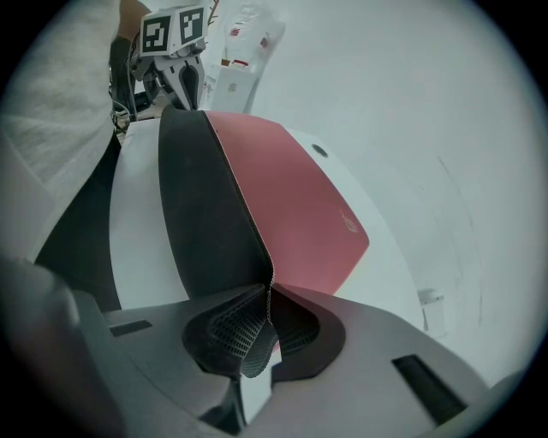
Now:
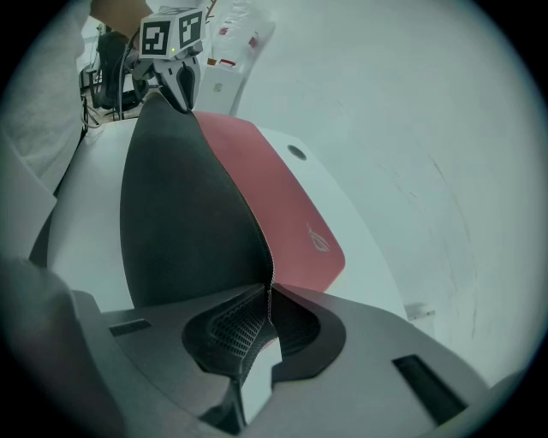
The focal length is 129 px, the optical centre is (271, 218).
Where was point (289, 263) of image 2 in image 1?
[334, 238]
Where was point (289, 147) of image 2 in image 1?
[313, 146]
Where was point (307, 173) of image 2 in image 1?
[331, 169]
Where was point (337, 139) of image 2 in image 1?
[352, 138]
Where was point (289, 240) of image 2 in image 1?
[331, 222]
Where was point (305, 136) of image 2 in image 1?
[321, 134]
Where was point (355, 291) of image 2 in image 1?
[378, 266]
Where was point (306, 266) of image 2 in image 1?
[344, 241]
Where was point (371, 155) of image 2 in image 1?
[383, 152]
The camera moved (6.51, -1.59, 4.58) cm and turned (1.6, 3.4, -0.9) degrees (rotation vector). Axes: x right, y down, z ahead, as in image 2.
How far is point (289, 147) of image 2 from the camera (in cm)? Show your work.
Match in image 1: (313, 146)
Lens distortion: too large to triangulate
Depth by eye ≈ 34.9 cm
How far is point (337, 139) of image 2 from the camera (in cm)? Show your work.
Match in image 1: (352, 138)
Lens distortion: too large to triangulate
Depth by eye ≈ 44.0 cm
